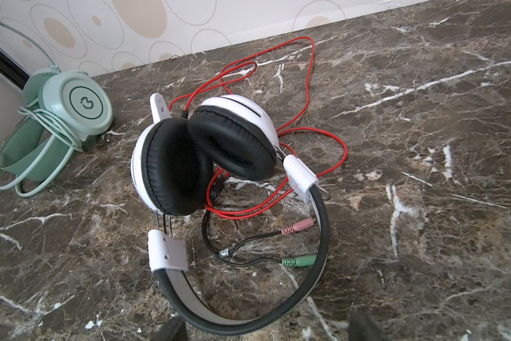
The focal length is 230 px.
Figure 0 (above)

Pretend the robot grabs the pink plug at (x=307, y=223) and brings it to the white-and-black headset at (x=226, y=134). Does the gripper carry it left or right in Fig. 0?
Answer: Left
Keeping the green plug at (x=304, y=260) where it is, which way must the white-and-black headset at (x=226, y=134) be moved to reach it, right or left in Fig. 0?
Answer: Right
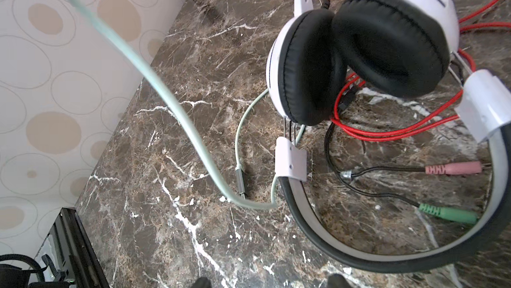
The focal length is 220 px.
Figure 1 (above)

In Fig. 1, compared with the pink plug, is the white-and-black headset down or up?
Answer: Up
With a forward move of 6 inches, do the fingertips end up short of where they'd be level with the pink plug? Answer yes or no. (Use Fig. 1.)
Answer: No
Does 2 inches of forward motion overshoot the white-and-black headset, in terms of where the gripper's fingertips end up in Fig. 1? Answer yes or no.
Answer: No
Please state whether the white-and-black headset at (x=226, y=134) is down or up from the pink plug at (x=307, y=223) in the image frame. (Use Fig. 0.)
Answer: Up
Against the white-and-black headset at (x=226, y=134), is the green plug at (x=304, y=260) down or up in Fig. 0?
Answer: Down
